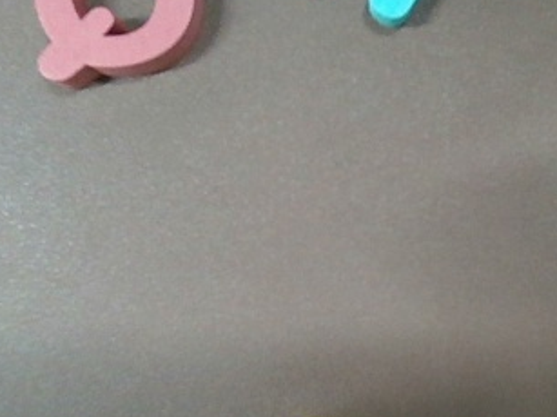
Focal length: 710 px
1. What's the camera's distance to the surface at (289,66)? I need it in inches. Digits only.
6.2
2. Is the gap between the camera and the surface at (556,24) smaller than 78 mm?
nope
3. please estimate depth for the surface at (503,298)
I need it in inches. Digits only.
5.9
